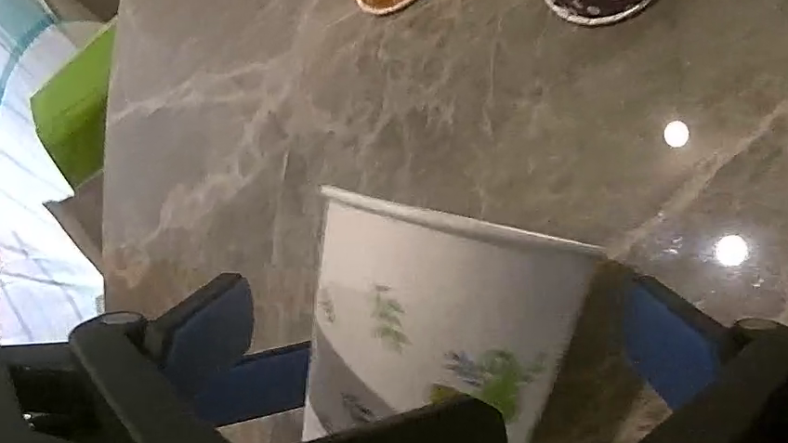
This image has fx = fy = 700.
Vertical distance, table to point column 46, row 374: 14.0 centimetres
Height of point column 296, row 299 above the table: 0.0 centimetres
